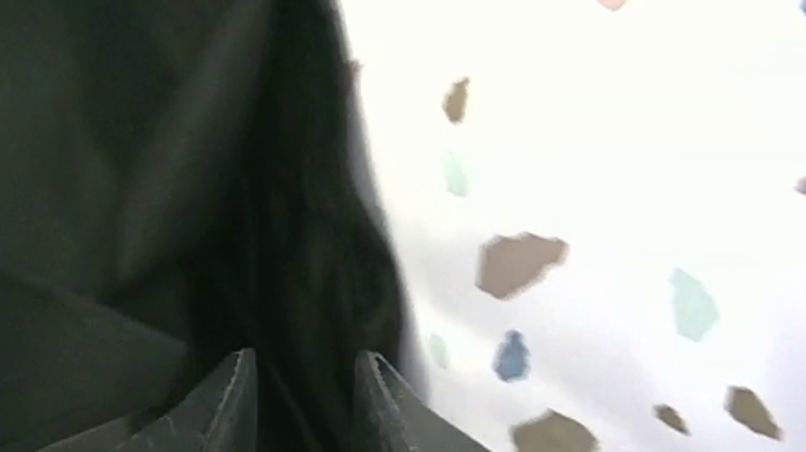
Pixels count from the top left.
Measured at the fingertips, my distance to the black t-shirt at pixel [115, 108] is 3.0 inches.
